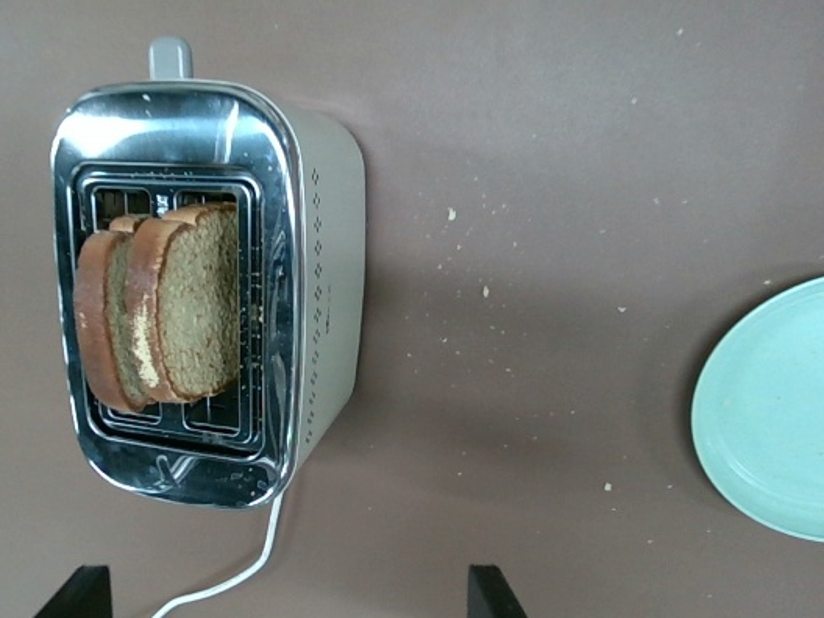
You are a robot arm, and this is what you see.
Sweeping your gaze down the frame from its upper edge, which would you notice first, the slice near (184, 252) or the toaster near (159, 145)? The toaster.
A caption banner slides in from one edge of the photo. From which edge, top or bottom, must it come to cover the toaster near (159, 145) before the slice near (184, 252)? Top.
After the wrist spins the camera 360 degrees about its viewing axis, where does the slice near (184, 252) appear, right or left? Left.
